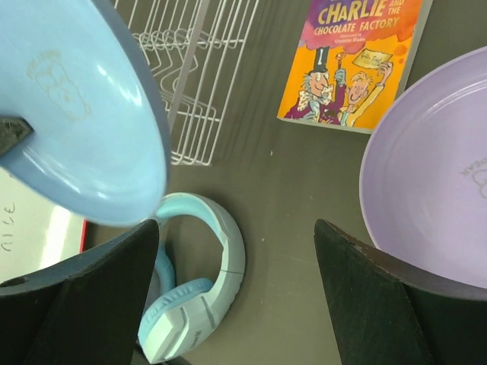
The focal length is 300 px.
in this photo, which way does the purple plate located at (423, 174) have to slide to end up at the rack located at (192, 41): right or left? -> Left.
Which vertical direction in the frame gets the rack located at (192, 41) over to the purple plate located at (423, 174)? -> Down.
